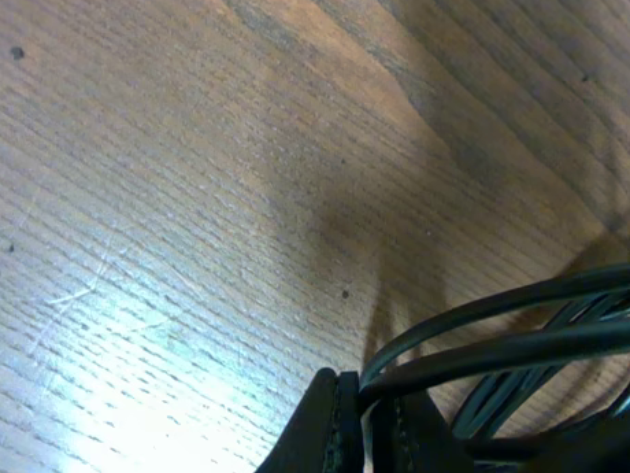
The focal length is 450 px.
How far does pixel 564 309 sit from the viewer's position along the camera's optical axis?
15.0cm

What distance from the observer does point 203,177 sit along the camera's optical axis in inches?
5.81

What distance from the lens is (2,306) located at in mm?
147

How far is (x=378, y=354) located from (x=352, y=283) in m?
0.026

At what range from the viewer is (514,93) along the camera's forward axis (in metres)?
0.150

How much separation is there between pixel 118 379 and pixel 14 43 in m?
0.107

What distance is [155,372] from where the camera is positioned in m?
0.150

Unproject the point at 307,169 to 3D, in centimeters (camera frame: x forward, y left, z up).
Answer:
(14.9, 0.2, 2.2)

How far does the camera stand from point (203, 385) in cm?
15.1

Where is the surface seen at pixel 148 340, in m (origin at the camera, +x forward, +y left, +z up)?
(0.149, 0.053, -0.034)

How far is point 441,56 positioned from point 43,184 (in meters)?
0.134

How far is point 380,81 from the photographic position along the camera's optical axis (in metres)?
0.148

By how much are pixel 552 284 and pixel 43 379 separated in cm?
17.2

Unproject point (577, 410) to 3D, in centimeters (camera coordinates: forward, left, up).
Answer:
(15.2, -9.7, -6.4)

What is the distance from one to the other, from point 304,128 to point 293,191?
0.021 m

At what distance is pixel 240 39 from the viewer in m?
0.146

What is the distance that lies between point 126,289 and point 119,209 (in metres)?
0.026

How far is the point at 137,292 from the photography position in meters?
0.148
